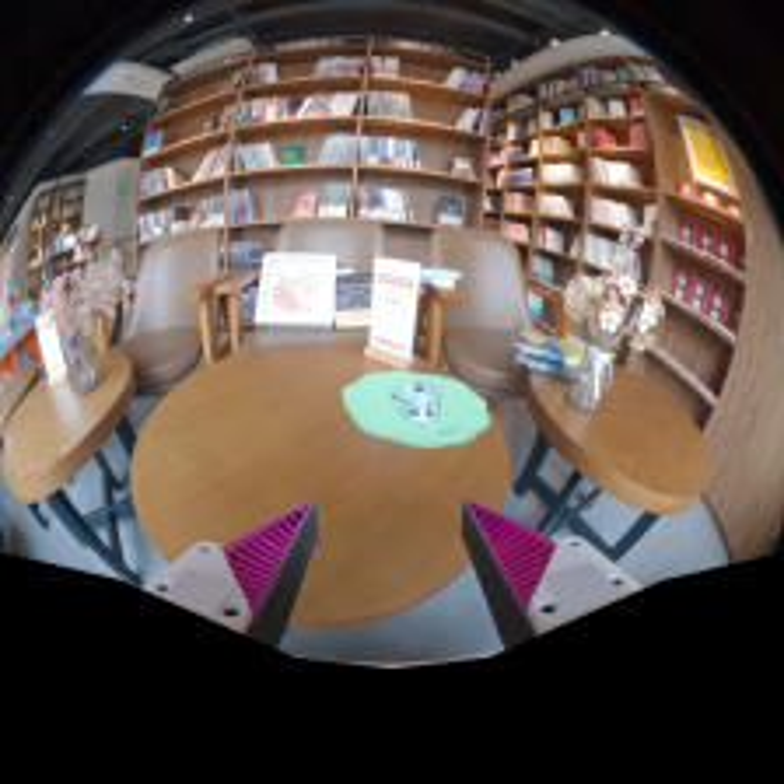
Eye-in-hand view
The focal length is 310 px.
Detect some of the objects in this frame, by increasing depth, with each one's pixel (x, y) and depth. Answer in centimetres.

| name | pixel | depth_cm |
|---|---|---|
| computer mouse | [421, 400] | 52.3 |
| green mat | [372, 400] | 52.5 |
| glass vase | [593, 376] | 52.6 |
| white sign stand | [397, 281] | 57.7 |
| brown leather chair | [169, 334] | 96.9 |
| white framed picture | [295, 288] | 107.8 |
| book | [351, 292] | 110.0 |
| brown leather chair | [355, 243] | 113.0 |
| brown leather chair | [477, 327] | 125.4 |
| book | [292, 155] | 157.6 |
| book | [460, 162] | 166.6 |
| book | [306, 201] | 185.1 |
| book | [449, 208] | 190.7 |

